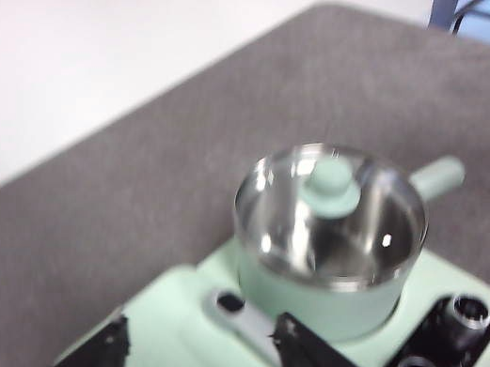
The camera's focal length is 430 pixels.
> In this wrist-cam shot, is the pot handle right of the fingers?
Yes.
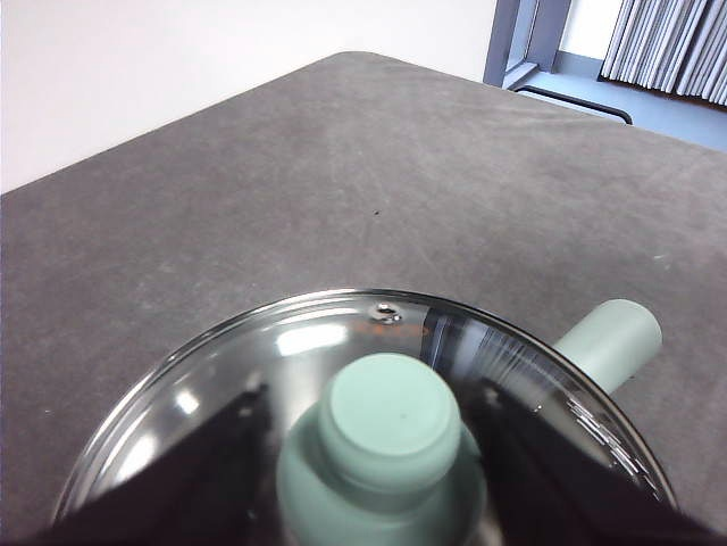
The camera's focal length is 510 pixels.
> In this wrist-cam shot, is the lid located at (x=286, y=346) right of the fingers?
No.
